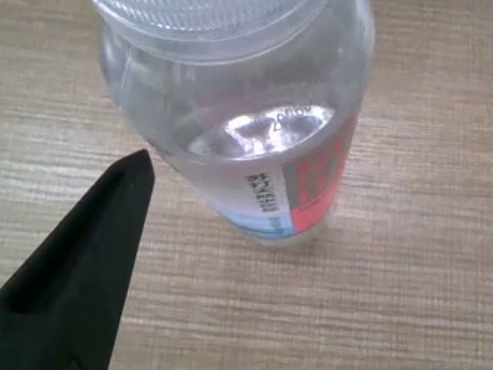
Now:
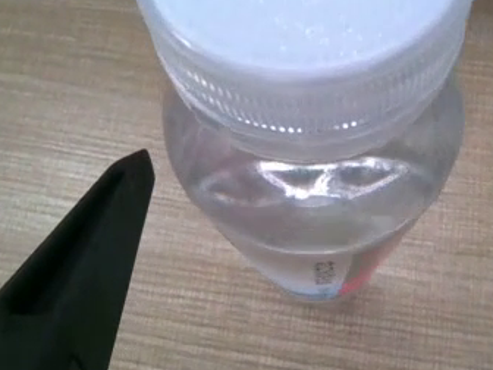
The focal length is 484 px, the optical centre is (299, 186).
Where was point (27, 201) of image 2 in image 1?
out of view
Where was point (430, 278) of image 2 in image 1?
[387, 217]
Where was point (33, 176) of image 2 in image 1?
out of view
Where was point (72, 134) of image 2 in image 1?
[31, 98]
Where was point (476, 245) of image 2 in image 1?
[429, 184]
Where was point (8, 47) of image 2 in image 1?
out of view
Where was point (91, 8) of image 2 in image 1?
out of view
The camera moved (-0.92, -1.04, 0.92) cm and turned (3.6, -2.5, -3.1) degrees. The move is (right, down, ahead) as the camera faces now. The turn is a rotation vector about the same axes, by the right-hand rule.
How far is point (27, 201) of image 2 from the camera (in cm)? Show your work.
Match in image 1: out of view, so can't triangulate
Depth ≈ 25.9 cm
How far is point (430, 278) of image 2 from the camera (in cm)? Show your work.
Match in image 1: (387, 217)
Lens distortion: small
Without the rotation = (387, 217) rotated by (-3.6, 2.5, 3.1) degrees = (407, 253)
Disparity in y = 253 − 278 = -25 px
Pixels from centre = 253 − 186 = 67 px
Depth = (focal length × move down − pixels from centre × move ahead) / disparity = (484 × (-1.04) − 67 × 0.92) / (-25) = (-503.36 − 61.64) / (-25) = -565 / (-25) = 22.6 cm
